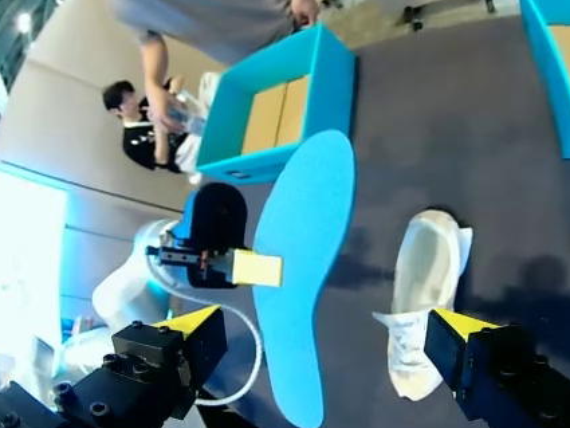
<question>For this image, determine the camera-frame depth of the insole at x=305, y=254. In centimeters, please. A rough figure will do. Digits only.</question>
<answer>20</answer>
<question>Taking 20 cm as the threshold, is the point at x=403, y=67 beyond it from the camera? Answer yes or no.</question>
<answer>Yes</answer>
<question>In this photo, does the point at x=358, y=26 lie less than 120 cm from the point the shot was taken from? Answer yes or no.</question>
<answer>No</answer>
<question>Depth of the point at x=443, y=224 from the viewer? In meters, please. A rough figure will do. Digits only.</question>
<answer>0.31</answer>
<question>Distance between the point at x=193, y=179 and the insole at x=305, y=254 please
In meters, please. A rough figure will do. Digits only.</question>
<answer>1.68</answer>
